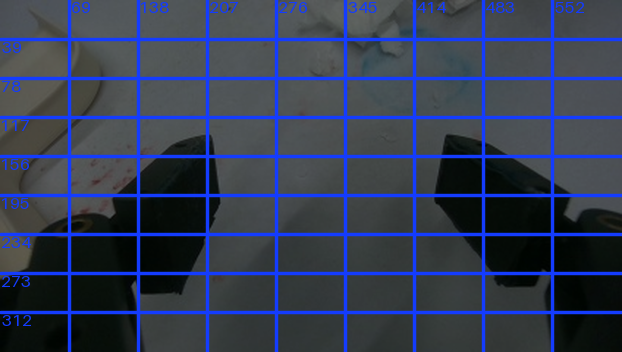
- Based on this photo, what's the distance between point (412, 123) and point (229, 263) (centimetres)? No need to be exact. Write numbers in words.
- Nine centimetres
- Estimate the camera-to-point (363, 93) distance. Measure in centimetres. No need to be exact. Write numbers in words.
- Fourteen centimetres
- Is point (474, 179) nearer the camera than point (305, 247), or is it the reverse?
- Point (474, 179)
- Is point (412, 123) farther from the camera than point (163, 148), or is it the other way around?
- Point (163, 148)
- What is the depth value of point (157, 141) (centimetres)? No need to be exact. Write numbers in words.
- Fifteen centimetres
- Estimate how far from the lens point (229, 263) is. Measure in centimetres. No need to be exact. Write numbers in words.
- Twelve centimetres
